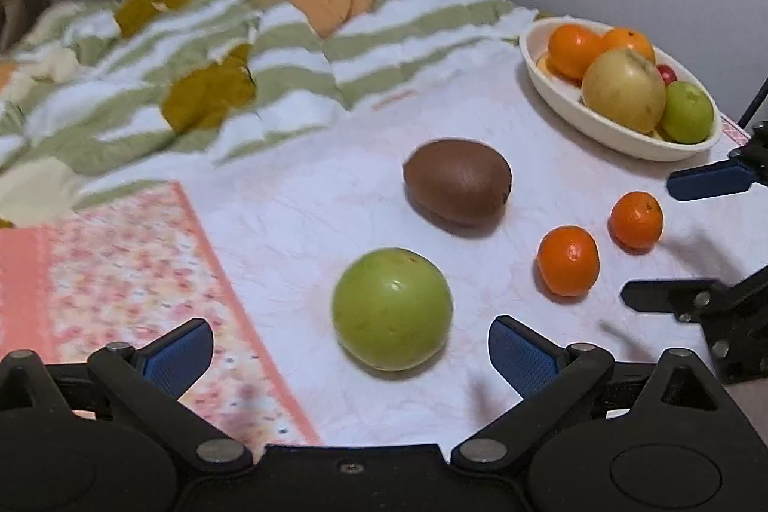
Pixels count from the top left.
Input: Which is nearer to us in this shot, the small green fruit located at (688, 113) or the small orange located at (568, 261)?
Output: the small orange
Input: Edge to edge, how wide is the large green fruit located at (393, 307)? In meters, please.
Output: approx. 0.052 m
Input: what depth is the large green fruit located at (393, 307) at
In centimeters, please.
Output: approx. 17.5 cm
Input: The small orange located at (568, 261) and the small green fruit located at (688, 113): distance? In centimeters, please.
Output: approx. 20.2 cm
